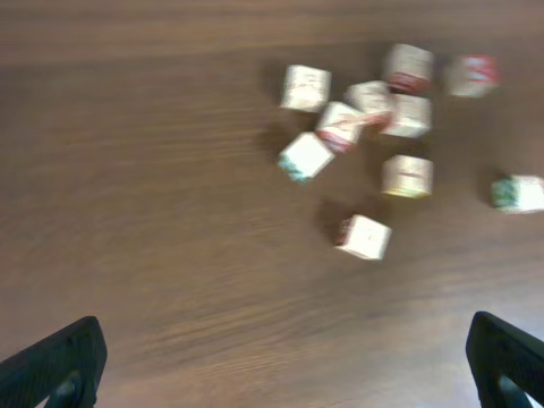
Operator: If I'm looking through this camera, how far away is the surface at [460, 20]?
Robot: 401 millimetres
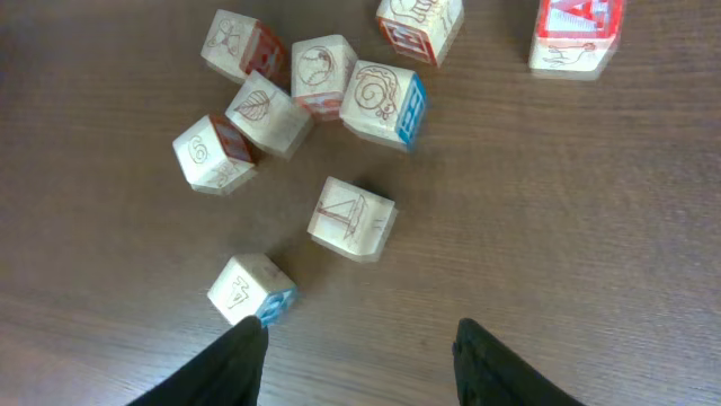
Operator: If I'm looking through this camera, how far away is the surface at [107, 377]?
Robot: 262 millimetres
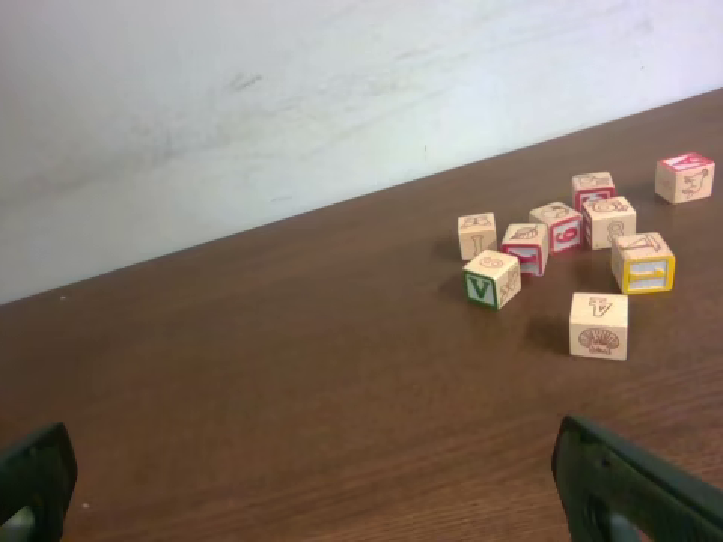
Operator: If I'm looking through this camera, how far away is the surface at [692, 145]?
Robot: 526 millimetres
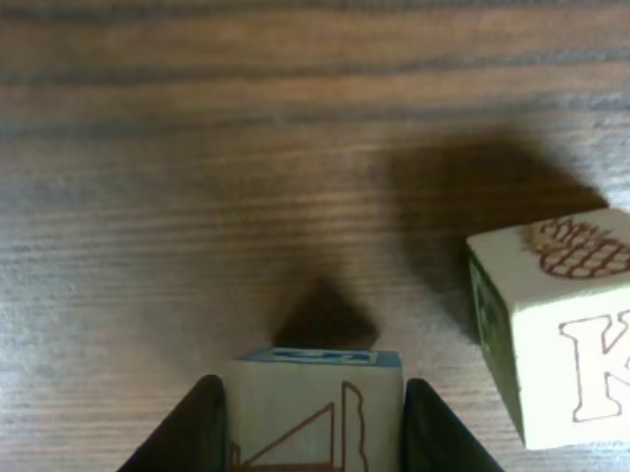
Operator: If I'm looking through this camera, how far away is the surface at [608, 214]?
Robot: 98 millimetres
